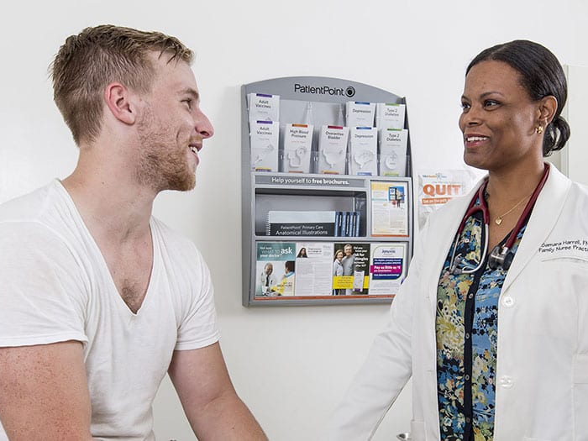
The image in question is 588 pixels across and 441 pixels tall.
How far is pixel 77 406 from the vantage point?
1040mm

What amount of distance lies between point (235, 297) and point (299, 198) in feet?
1.21

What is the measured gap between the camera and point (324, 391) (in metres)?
2.10

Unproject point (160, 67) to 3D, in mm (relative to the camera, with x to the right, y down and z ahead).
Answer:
(-276, -317, 1337)

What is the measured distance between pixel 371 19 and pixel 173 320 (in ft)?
4.37

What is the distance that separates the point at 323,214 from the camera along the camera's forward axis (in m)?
2.05

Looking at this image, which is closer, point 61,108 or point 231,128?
point 61,108

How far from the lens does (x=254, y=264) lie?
1950 millimetres

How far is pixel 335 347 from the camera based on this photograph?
2119 millimetres

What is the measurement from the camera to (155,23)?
194cm

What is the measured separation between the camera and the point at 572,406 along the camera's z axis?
4.00 feet

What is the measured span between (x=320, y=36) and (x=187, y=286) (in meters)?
1.09

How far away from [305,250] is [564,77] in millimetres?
918

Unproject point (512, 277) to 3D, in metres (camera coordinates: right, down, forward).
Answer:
(0.44, 0.11, 1.28)

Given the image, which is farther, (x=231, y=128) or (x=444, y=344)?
(x=231, y=128)

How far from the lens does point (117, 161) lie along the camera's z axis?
126cm

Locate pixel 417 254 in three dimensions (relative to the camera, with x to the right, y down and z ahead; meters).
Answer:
(0.30, 0.08, 1.57)

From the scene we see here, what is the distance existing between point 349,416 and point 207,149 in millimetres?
942

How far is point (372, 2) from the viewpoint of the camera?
85.7 inches

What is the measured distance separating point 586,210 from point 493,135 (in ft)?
0.79

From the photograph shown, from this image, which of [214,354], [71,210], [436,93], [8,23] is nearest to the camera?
[71,210]

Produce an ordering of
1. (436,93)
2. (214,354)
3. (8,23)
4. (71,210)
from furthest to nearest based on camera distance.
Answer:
1. (436,93)
2. (8,23)
3. (214,354)
4. (71,210)

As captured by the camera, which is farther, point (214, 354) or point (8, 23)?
point (8, 23)
